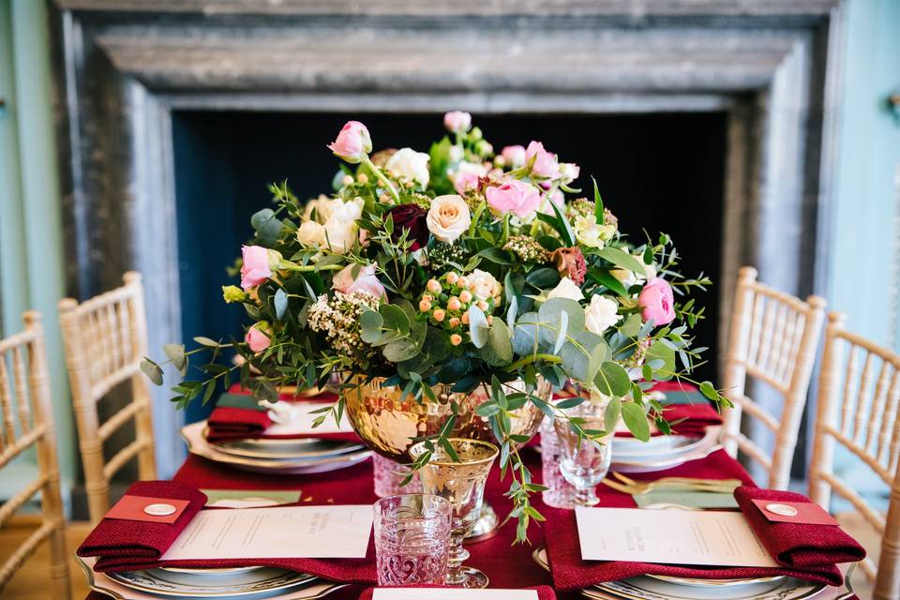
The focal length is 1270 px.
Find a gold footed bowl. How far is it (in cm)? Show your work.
Position in the image: (428, 419)
Opposite edges: (346, 408), (532, 436)
Span in the image = sqrt((532 - 346)^2 + (436 - 408)^2) = 188 px
Real span: about 22.5 cm
Depth = focal length * real span / span in the image = 1270 * 22.5 / 188 = 152.0 cm
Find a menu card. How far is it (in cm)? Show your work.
Position in the image: (277, 532)
Opposite edges: (175, 540), (370, 527)
Span in the image = sqrt((370 - 175)^2 + (540 - 527)^2) = 195 px
Real span: about 23.1 cm
Depth = focal length * real span / span in the image = 1270 * 23.1 / 195 = 150.4 cm
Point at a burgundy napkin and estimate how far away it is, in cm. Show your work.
Position in the image: (622, 570)
Opposite edges: (547, 550), (842, 581)
Span in the image = sqrt((842 - 547)^2 + (581 - 550)^2) = 297 px
Real span: about 33.2 cm
Depth = focal length * real span / span in the image = 1270 * 33.2 / 297 = 142.0 cm
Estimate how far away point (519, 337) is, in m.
1.416
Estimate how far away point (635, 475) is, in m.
1.759
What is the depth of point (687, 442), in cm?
184.4
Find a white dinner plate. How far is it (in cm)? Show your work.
Position in the image: (269, 464)
Opposite edges: (188, 445), (368, 457)
Span in the image = sqrt((368 - 188)^2 + (457 - 445)^2) = 180 px
Real span: about 25.0 cm
Depth = focal length * real span / span in the image = 1270 * 25.0 / 180 = 176.4 cm
